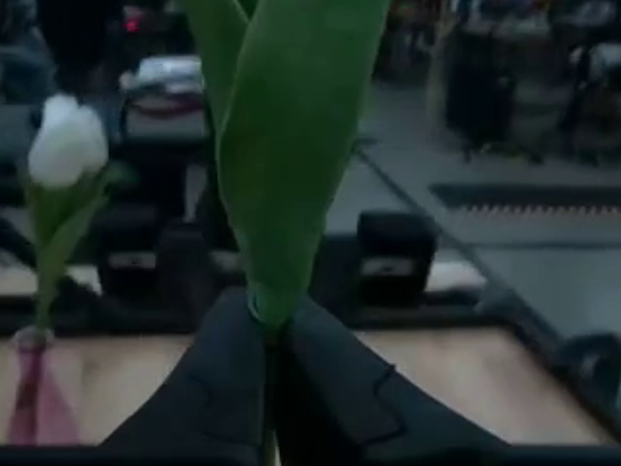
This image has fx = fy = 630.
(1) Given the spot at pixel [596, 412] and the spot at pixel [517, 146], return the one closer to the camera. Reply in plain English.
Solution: Looks like the spot at pixel [596, 412].
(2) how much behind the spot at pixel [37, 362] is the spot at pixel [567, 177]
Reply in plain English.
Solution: Estimated 3.76 metres.
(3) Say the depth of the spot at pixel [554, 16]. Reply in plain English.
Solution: That's 4.81 metres.
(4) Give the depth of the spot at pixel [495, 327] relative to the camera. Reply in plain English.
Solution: 0.84 metres, roughly.
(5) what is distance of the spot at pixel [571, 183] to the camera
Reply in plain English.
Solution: Somewhere near 4.15 metres.
